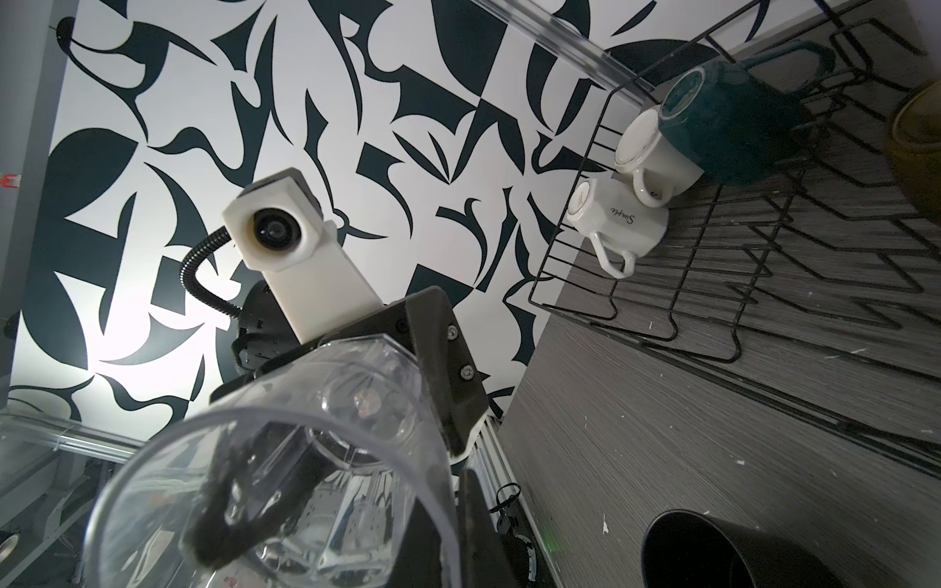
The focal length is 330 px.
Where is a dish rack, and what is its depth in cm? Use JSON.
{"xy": [789, 278], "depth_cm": 30.8}
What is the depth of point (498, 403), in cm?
75.9
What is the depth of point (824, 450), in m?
0.25
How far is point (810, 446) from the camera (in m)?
0.26
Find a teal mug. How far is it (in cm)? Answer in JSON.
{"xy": [730, 119], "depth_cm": 30.0}
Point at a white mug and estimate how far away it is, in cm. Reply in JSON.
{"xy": [622, 225], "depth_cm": 42.5}
